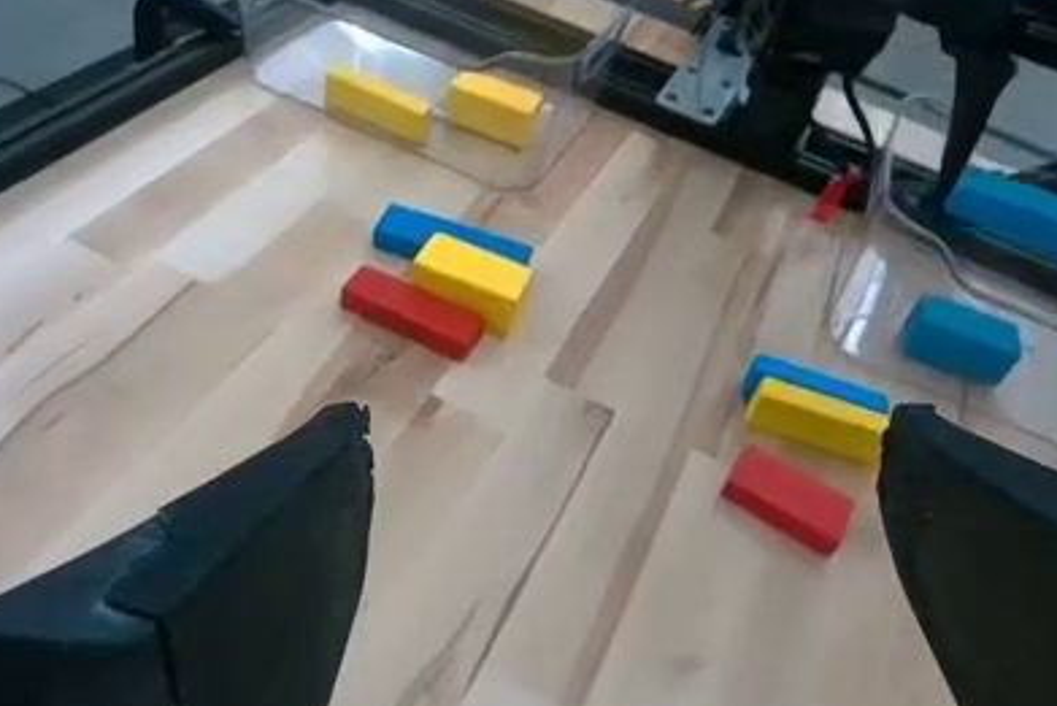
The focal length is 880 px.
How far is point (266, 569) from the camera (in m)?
0.074
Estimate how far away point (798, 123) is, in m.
0.650
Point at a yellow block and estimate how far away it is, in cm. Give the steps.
Location: (463, 271)
Endpoints: (420, 254), (521, 304)
Size in pixels = √((521 − 420)² + (304 − 254)²) = 113 px
Real size ≈ 6.3 cm
Depth = focal length × real size ÷ size in pixels = 880 × 6.3 ÷ 113 = 49.1 cm
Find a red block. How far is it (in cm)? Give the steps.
Location: (377, 296)
Endpoints: (346, 281), (476, 341)
Size in pixels = √((476 − 346)² + (341 − 281)²) = 143 px
Real size ≈ 7.9 cm
Depth = focal length × real size ÷ size in pixels = 880 × 7.9 ÷ 143 = 48.6 cm
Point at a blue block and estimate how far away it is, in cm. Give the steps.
Location: (961, 339)
Endpoints: (906, 320), (1017, 362)
Size in pixels = √((1017 − 906)² + (362 − 320)²) = 119 px
Real size ≈ 6.7 cm
Depth = focal length × real size ÷ size in pixels = 880 × 6.7 ÷ 119 = 49.5 cm
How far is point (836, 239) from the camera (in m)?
0.621
